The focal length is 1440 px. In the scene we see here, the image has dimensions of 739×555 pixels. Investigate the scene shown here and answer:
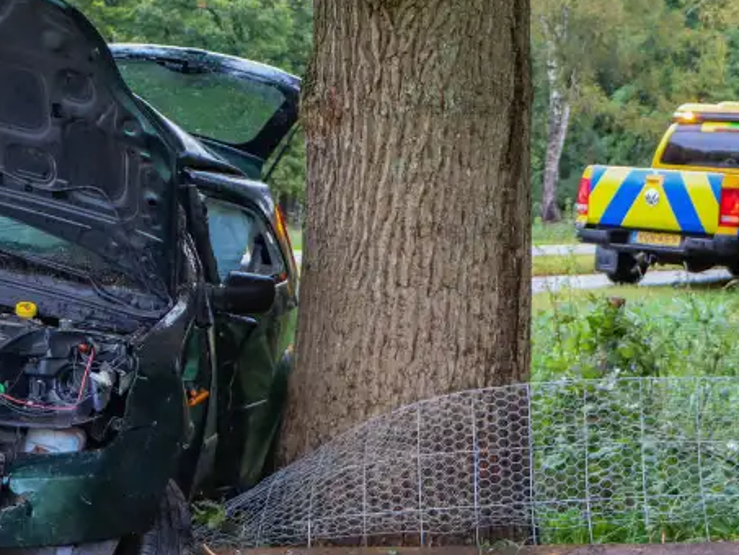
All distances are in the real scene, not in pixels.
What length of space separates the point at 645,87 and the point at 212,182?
3520cm

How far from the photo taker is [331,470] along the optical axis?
4895 mm

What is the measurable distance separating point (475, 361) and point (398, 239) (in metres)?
0.51

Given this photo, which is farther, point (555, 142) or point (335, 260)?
point (555, 142)

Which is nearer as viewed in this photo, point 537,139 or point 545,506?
point 545,506

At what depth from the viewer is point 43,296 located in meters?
4.86

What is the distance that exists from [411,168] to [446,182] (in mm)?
125

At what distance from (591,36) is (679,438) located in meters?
33.6

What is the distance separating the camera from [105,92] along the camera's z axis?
4.61 m

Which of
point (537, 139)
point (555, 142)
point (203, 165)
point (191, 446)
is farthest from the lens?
point (537, 139)

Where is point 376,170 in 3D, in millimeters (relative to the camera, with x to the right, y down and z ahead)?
(19, -373, 5076)

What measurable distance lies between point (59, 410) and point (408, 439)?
1.29 metres

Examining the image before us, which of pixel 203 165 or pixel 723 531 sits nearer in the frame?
pixel 723 531

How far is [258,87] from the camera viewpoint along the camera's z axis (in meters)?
7.31

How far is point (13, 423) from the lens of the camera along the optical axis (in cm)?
414

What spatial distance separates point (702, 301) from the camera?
1393 centimetres

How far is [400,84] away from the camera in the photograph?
500 centimetres

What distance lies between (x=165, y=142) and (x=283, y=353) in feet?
5.92

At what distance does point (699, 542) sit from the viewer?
14.0ft

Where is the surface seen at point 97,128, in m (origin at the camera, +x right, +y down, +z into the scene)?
(-0.90, -0.50, 4.71)

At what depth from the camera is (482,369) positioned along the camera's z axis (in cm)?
516

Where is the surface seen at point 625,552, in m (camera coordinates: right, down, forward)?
(0.70, 0.77, 4.19)

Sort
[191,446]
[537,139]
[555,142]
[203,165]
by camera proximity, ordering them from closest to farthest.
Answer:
[191,446] < [203,165] < [555,142] < [537,139]
